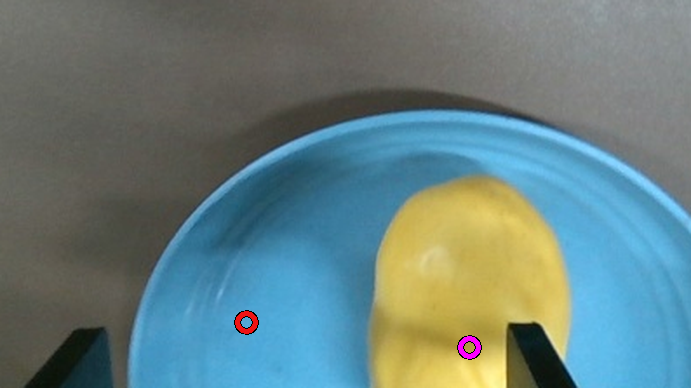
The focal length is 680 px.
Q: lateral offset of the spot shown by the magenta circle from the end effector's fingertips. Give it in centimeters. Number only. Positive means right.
4
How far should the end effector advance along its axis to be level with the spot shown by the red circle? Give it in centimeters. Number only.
6
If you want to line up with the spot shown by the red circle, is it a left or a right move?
left
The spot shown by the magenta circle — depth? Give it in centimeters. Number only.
17
